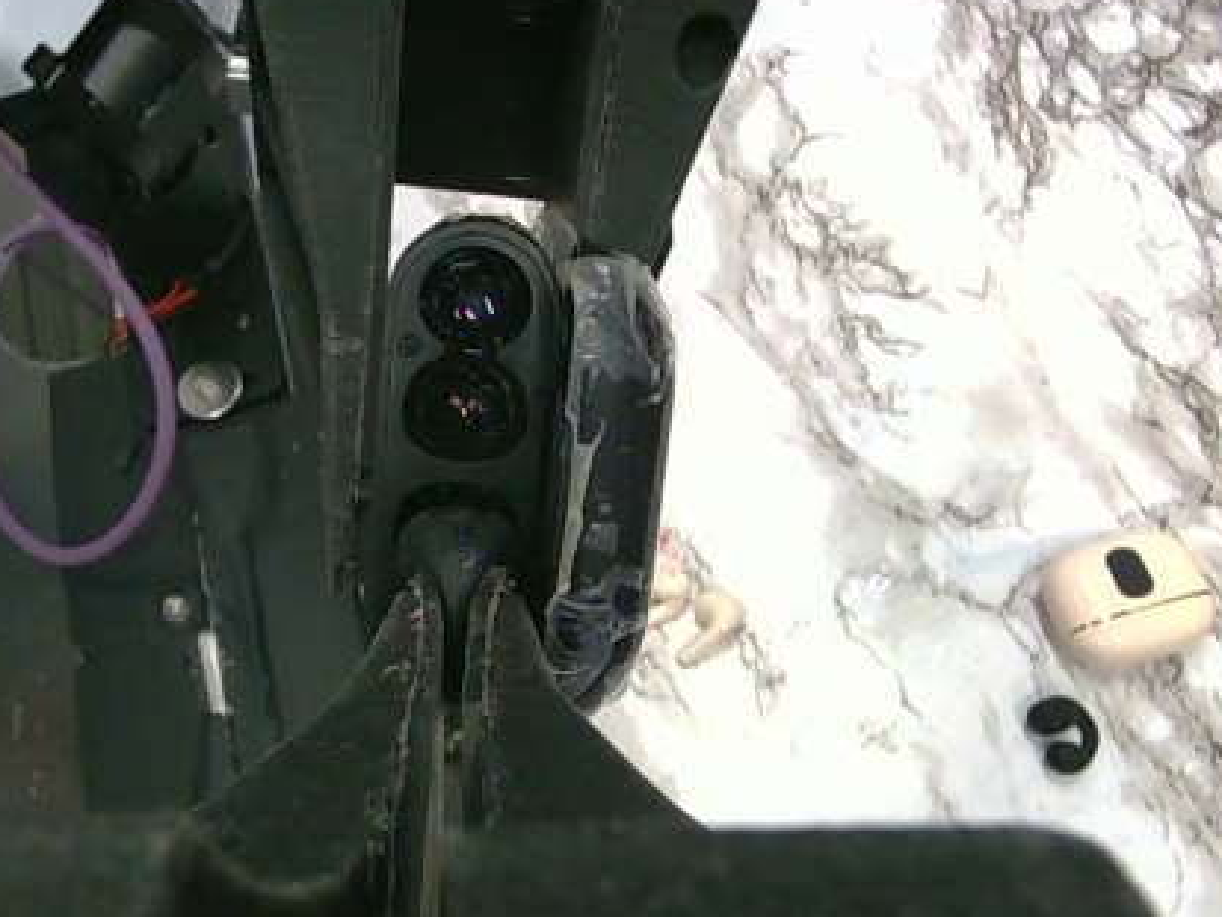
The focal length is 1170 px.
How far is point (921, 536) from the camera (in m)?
0.449
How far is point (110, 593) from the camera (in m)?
0.493
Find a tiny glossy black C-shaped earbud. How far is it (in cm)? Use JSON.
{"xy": [1054, 714], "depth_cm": 40.5}
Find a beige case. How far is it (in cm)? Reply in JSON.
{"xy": [1128, 601], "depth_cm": 40.2}
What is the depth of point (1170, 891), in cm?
38.5
